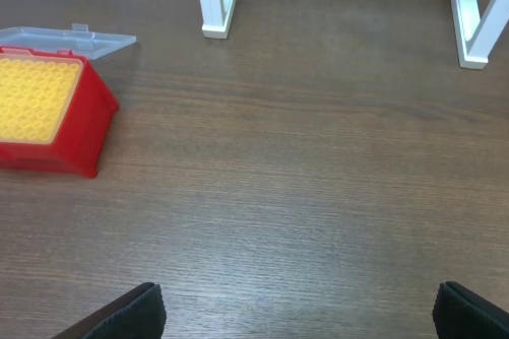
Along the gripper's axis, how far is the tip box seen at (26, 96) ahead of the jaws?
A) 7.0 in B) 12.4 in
A) 7.0 in
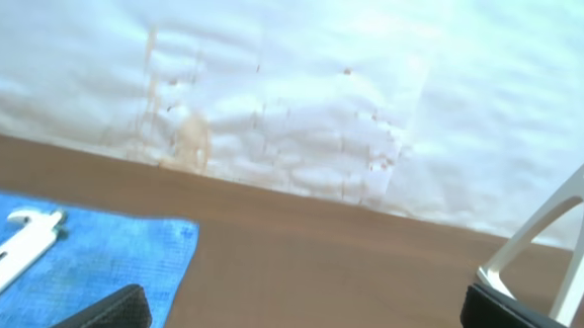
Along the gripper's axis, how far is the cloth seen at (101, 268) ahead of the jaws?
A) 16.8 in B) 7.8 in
B) 7.8 in
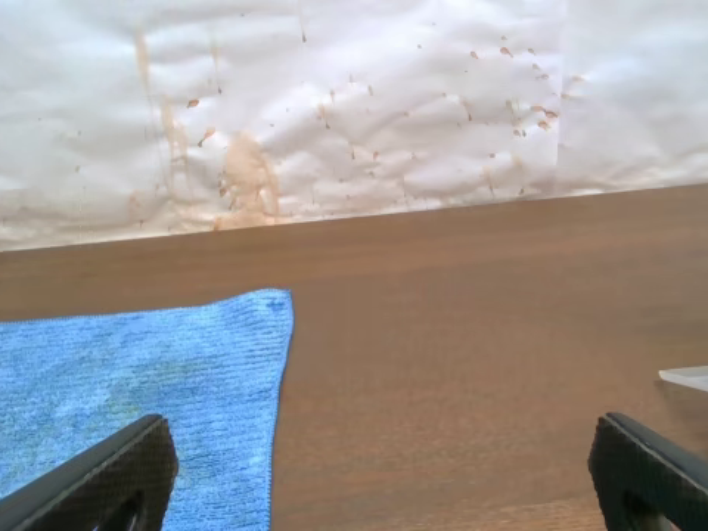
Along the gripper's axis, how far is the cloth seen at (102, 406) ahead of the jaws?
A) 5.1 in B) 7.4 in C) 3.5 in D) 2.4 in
B) 7.4 in
